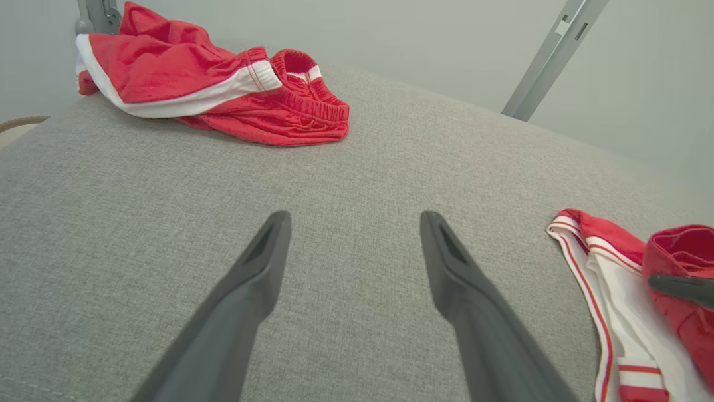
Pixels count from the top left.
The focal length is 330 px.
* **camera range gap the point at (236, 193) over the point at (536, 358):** 6.7 inches.
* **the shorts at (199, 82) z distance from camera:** 9.8 inches.
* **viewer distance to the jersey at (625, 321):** 9.2 inches.
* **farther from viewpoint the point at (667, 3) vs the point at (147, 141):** The point at (667, 3).
